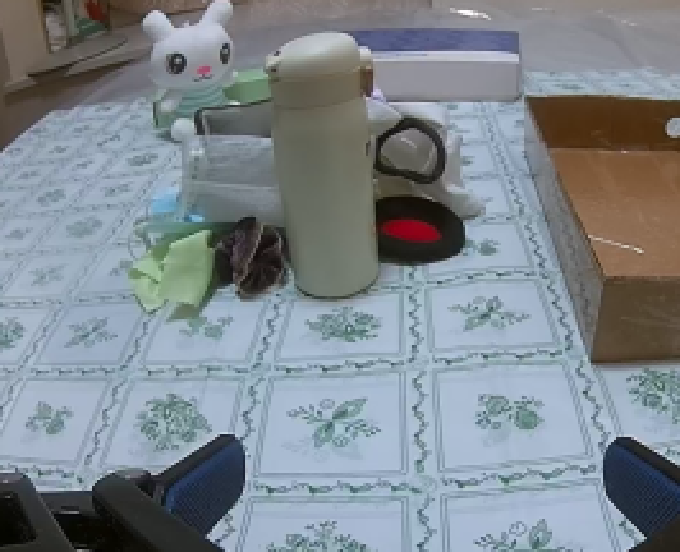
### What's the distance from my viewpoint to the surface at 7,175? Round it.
about 73 cm

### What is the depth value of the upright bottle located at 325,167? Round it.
about 36 cm

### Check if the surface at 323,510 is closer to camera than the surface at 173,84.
yes

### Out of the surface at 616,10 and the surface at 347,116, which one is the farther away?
the surface at 616,10

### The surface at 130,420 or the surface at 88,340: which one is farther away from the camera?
the surface at 88,340

